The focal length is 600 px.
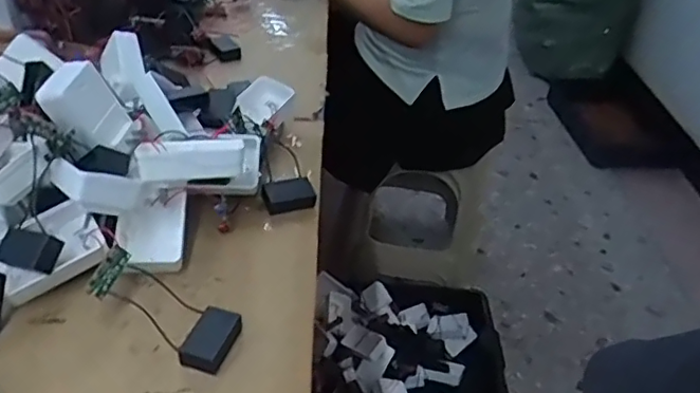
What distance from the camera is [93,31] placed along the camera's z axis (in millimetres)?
813

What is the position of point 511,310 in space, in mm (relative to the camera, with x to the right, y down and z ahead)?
(401, 283, 1505)

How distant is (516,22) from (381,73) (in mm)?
1294

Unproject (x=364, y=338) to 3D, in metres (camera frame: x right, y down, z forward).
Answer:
(0.029, 0.291, 1.236)

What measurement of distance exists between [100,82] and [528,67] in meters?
1.94

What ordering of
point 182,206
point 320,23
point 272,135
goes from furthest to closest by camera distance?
point 320,23
point 272,135
point 182,206

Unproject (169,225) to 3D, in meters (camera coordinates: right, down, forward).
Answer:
(-0.159, 0.026, 0.534)

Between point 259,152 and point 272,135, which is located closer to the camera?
point 259,152

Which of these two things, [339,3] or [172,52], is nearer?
[172,52]

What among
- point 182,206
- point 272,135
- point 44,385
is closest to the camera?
point 44,385

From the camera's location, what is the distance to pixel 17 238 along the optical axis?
0.47m

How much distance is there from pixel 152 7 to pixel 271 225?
1.571ft

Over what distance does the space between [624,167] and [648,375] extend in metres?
1.81

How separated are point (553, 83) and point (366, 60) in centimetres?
132.4

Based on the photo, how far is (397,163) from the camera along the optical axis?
128.5 centimetres

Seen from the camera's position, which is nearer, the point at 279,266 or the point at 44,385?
the point at 44,385

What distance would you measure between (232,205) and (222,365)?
0.18 meters

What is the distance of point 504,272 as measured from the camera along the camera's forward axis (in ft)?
5.26

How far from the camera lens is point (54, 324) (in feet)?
1.54

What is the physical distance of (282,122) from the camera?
72.7 cm

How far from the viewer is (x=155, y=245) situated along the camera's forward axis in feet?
1.71

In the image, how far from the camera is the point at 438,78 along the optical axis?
3.558 ft

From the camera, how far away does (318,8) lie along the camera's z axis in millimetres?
1073
